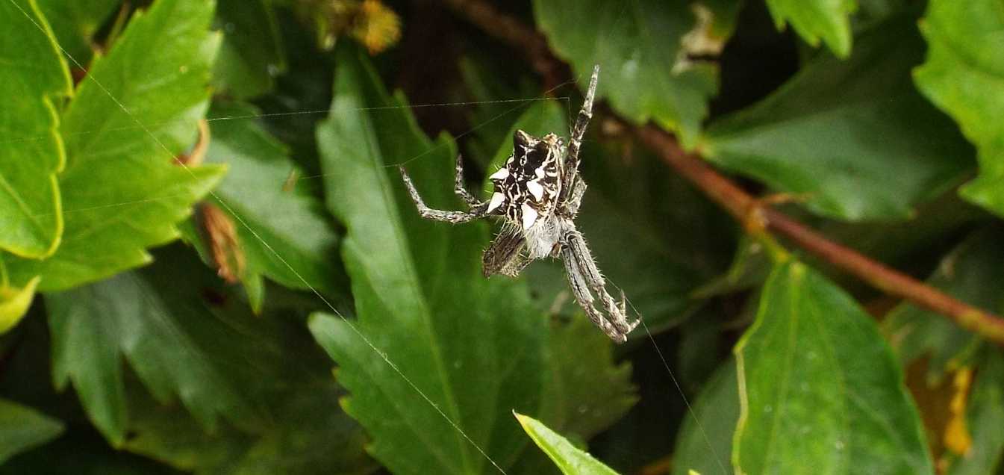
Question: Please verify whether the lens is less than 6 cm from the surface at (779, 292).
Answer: No

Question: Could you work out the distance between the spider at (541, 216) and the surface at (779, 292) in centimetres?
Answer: 3.0 cm

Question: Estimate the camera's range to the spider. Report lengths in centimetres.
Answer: 12.2 cm

